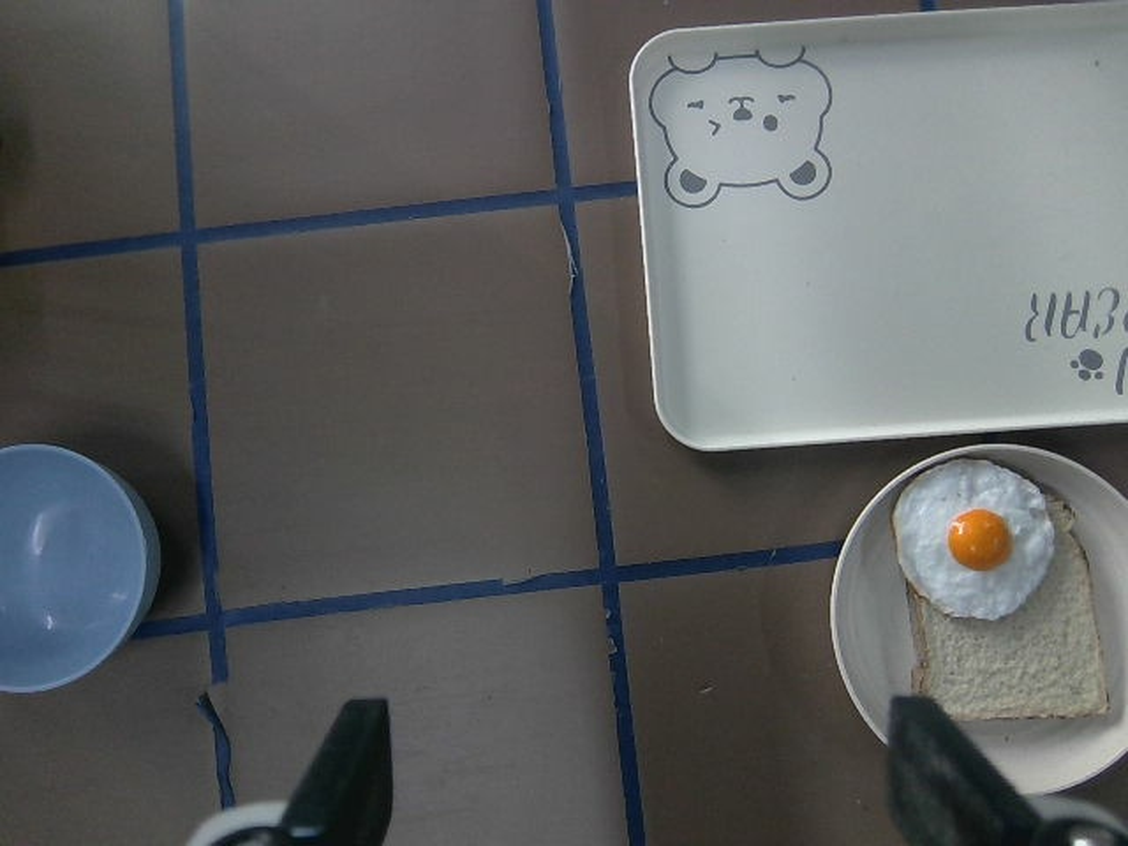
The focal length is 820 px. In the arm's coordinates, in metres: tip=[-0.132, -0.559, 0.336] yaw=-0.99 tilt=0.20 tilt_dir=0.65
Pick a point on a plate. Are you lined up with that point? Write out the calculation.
Plate: pixel (1047, 756)
Spot straight below the gripper: (598, 570)
Offset right in the image ≈ 0.258 m
Offset up in the image ≈ -0.108 m
Image right, in the arm's axes = (cos(yaw), sin(yaw)) = (cos(-0.99), sin(-0.99)) = (0.549, -0.836)
Image up, in the arm's axes = (-sin(yaw), cos(yaw)) = (0.836, 0.549)
Move = offset right × image right + offset up × image up = 0.258 × (0.549, -0.836) + (-0.108) × (0.836, 0.549) = (0.051, -0.275) m
Goal = tip + move = (-0.132, -0.559) + (0.051, -0.275) = (-0.081, -0.834) m
Length of the move = √(0.051² + (-0.275)²) = 0.280 m
Lined up (within 0.02 m)? 0.280 ≥ 0.02, so no
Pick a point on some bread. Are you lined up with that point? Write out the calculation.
Bread: pixel (1031, 661)
Spot straight below the gripper: (598, 570)
Offset right in the image ≈ 0.249 m
Offset up in the image ≈ -0.053 m
Image right, in the arm's axes = (cos(yaw), sin(yaw)) = (cos(-0.99), sin(-0.99)) = (0.549, -0.836)
Image up, in the arm's axes = (-sin(yaw), cos(yaw)) = (0.836, 0.549)
Move = offset right × image right + offset up × image up = 0.249 × (0.549, -0.836) + (-0.053) × (0.836, 0.549) = (0.092, -0.237) m
Goal = tip + move = (-0.132, -0.559) + (0.092, -0.237) = (-0.040, -0.796) m
Length of the move = √(0.092² + (-0.237)²) = 0.254 m
Lined up (within 0.02 m)? 0.254 ≥ 0.02, so no
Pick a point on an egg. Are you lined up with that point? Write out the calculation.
Egg: pixel (973, 529)
Spot straight below the gripper: (598, 570)
Offset right in the image ≈ 0.212 m
Offset up in the image ≈ 0.024 m
Image right, in the arm's axes = (cos(yaw), sin(yaw)) = (cos(-0.99), sin(-0.99)) = (0.549, -0.836)
Image up, in the arm's axes = (-sin(yaw), cos(yaw)) = (0.836, 0.549)
Move = offset right × image right + offset up × image up = 0.212 × (0.549, -0.836) + 0.024 × (0.836, 0.549) = (0.136, -0.164) m
Goal = tip + move = (-0.132, -0.559) + (0.136, -0.164) = (0.004, -0.723) m
Length of the move = √(0.136² + (-0.164)²) = 0.213 m
Lined up (within 0.02 m)? 0.213 ≥ 0.02, so no
